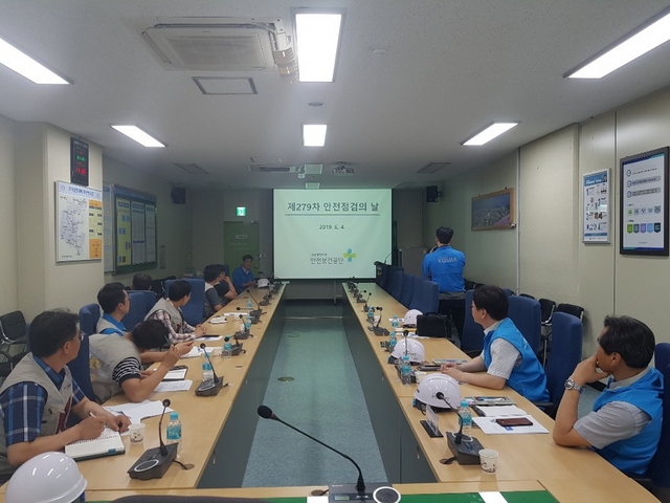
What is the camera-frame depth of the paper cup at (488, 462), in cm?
144.5
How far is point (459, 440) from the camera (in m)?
1.54
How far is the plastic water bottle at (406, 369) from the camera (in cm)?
238.5
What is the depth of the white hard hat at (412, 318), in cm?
390.8
